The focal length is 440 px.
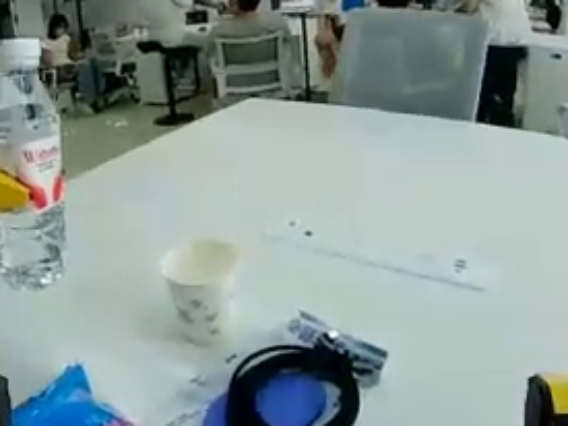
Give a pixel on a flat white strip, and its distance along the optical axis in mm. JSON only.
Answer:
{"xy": [376, 257], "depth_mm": 526}

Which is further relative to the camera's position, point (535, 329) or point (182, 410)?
point (535, 329)

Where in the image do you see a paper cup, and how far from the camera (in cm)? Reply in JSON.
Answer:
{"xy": [199, 288], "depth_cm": 36.9}

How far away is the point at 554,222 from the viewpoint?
554mm

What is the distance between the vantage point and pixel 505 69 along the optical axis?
7.083ft

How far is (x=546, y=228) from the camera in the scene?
1.789 ft

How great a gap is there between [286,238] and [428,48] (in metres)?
0.774

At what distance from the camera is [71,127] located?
3.968 m

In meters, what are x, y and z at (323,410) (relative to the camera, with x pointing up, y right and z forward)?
(-0.159, 0.033, 0.327)

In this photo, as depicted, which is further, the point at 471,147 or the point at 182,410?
the point at 471,147

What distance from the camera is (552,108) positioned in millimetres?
2496

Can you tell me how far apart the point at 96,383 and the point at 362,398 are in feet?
0.798

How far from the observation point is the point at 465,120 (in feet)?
3.316

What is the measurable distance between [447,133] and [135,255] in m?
0.693

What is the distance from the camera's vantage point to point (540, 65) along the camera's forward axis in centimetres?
242.9

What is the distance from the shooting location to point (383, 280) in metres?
0.487

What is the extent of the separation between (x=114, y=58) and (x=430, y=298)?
4.808 meters

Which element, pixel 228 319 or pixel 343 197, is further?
pixel 343 197

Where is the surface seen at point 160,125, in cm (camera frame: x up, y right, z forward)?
(78.0, -110.1, 374.8)

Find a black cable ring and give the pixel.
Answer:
(284, 398)
